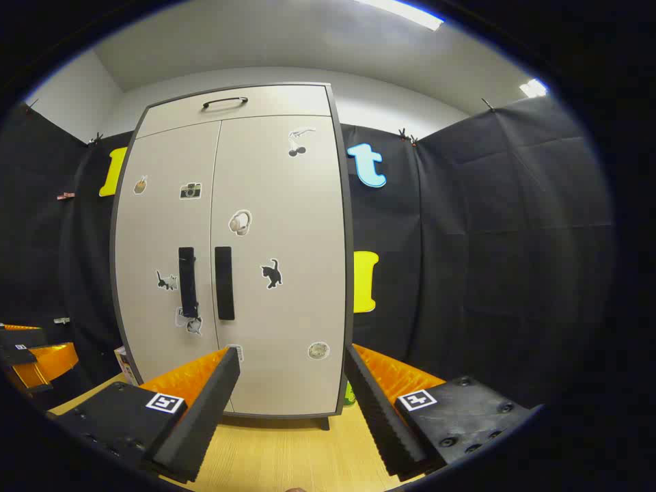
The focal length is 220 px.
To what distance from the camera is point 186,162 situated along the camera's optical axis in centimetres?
36.2

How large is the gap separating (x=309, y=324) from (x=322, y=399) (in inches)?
9.07

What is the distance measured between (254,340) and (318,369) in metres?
0.151

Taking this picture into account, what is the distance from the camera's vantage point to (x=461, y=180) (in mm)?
822

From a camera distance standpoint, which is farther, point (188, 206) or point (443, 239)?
point (443, 239)

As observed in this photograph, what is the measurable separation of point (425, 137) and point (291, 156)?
0.981 m

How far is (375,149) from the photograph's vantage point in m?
0.973

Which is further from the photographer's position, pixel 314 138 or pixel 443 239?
pixel 443 239

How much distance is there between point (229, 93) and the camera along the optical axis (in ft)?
1.265

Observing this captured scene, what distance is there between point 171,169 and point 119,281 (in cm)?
31.9

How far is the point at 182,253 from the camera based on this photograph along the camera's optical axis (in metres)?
0.321

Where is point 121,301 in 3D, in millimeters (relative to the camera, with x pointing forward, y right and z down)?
(320, -473, 147)

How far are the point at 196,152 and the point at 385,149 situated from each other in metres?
0.904

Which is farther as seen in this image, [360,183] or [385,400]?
[360,183]

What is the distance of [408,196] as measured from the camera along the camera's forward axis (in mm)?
985

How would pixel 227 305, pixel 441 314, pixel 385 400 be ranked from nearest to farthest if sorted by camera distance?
pixel 385 400, pixel 227 305, pixel 441 314

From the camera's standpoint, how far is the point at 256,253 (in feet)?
1.239

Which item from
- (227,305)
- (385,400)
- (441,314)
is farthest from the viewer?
(441,314)

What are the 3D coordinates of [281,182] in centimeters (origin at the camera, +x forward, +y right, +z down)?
(39.2, -8.5, -13.9)

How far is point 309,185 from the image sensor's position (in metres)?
0.400

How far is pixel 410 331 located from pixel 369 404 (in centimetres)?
102.1

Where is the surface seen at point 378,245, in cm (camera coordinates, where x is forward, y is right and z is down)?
(93.4, 22.3, -0.2)

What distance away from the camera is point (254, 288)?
374 mm
